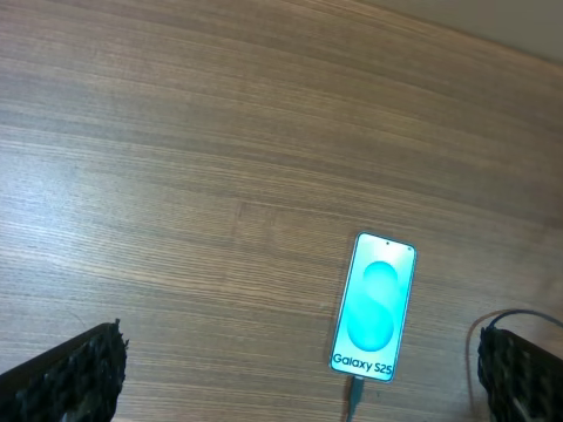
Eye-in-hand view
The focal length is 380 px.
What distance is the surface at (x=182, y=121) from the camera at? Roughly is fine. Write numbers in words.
sixteen inches
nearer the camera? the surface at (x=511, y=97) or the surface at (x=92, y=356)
the surface at (x=92, y=356)
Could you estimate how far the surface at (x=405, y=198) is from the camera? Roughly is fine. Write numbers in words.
seventeen inches
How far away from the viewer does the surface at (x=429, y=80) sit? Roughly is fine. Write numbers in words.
eighteen inches
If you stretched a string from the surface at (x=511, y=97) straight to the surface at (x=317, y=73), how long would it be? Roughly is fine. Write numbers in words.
ten inches
